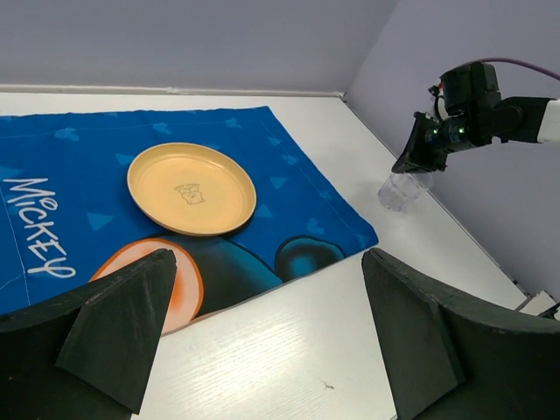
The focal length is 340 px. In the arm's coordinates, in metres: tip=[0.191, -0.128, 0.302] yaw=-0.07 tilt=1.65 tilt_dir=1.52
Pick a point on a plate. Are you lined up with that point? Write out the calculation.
Plate: pixel (187, 185)
Where the gripper would land if lowered straight down: (177, 416)
Gap right in the image ≈ -0.051 m (as if seen from straight overhead; perspective puts the point's pixel right of the landing spot)
Gap up in the image ≈ 0.327 m
Image right, in the arm's axes = (cos(yaw), sin(yaw)) = (cos(-0.07), sin(-0.07)) = (0.998, -0.070)
Image up, in the arm's axes = (-sin(yaw), cos(yaw)) = (0.070, 0.998)
Move = gap right · image right + gap up · image up = -0.051 · (0.998, -0.070) + 0.327 · (0.070, 0.998) = (-0.028, 0.330) m
Target = tip + move = (0.191, -0.128) + (-0.028, 0.330) = (0.163, 0.202) m
Distance to move = √((-0.028)² + 0.330²) = 0.331 m
Lined up (within 0.02 m)? 0.331 ≥ 0.02, so no
